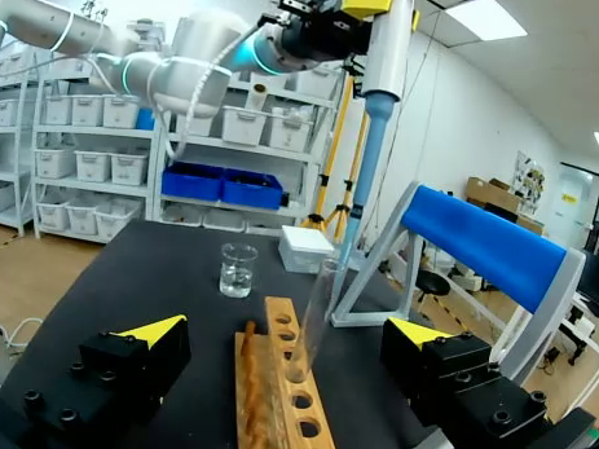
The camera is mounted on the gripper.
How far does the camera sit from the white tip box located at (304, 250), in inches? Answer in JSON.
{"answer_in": 23.8}
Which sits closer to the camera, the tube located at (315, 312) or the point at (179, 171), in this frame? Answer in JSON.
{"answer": "tube located at (315, 312)"}
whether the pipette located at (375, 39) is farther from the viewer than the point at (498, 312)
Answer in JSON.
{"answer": false}
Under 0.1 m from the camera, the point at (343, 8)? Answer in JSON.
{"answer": false}
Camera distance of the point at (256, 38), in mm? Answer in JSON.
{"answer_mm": 338}
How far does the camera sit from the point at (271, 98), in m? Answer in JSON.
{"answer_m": 1.945}
